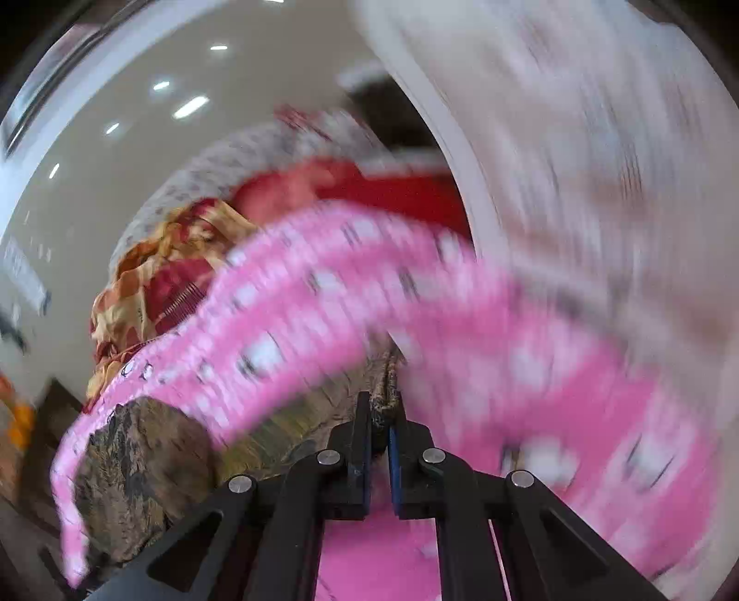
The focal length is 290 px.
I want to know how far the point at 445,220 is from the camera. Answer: About 37.0 cm.
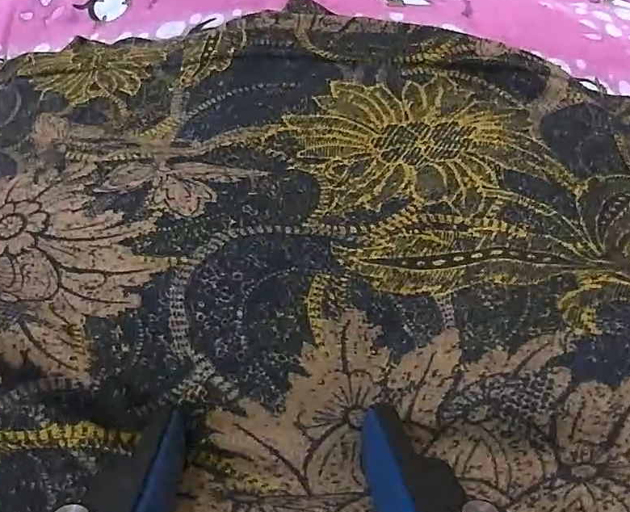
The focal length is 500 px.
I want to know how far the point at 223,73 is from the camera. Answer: About 22.2 cm.
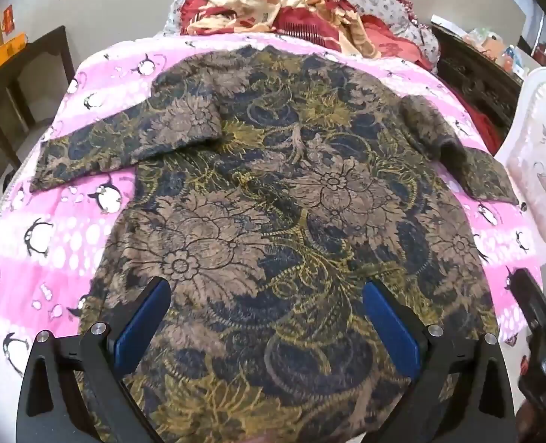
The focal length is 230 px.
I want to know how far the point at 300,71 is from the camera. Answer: About 33.9 cm.
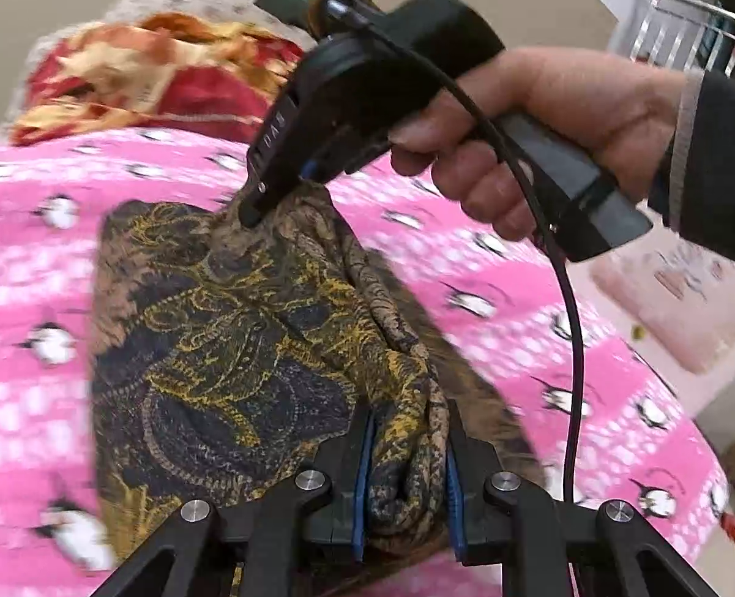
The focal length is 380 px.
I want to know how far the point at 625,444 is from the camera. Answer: About 26.5 cm.
